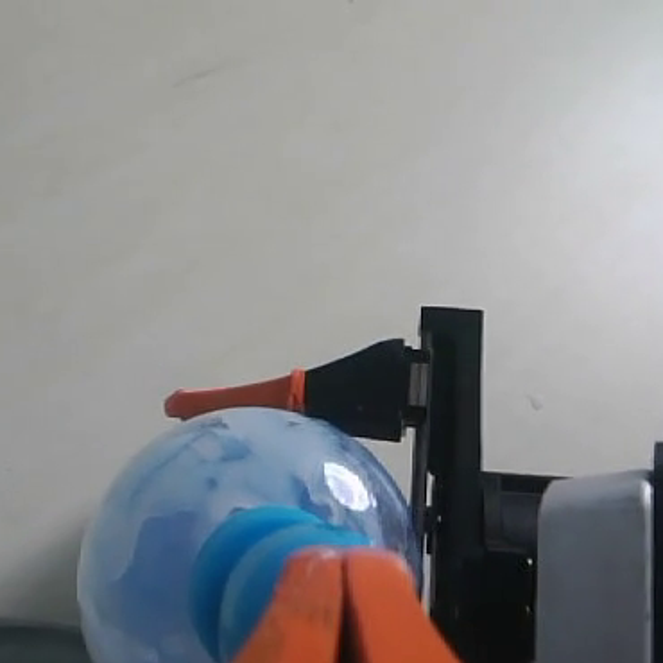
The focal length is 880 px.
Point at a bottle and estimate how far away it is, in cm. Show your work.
Position in the image: (242, 484)
Endpoints: (82, 630), (378, 462)
Size in the image = √((378 - 82)² + (630 - 462)²) = 340 px
Physical size ≈ 8.7 cm
Depth = focal length · physical size / size in the image = 880 · 8.7 / 340 = 22.5 cm
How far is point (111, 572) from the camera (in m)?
0.216
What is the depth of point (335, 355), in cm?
43.6
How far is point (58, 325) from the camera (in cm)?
40.4
